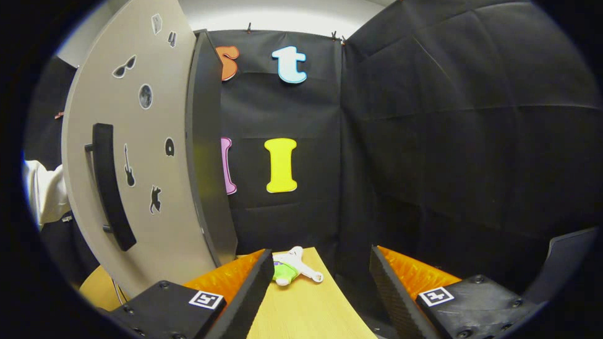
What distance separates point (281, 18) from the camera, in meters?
Maybe 0.801 meters.
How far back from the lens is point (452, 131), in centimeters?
Its depth is about 39.8 centimeters.
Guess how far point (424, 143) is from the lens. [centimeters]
Point (424, 143) sits about 50.2 centimeters away.
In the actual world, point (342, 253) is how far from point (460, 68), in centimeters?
Just about 111.2 centimeters.
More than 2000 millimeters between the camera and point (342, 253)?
no
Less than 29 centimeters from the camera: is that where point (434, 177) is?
no
